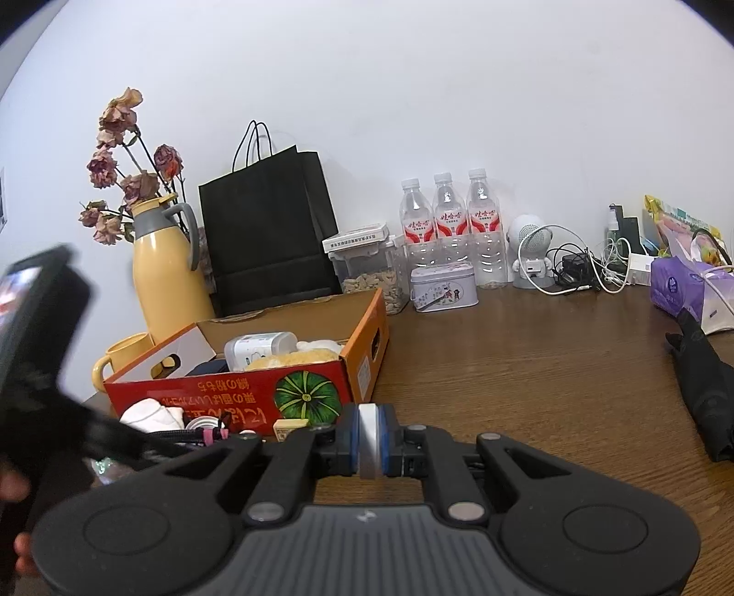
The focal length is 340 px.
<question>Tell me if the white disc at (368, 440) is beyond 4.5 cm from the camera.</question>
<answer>Yes</answer>
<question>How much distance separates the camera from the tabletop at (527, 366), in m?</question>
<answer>0.320 m</answer>
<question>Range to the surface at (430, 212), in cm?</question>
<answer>60.2 cm</answer>
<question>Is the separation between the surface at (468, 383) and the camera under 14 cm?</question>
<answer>No</answer>
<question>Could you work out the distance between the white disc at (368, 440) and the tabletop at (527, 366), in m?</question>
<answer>0.267 m</answer>
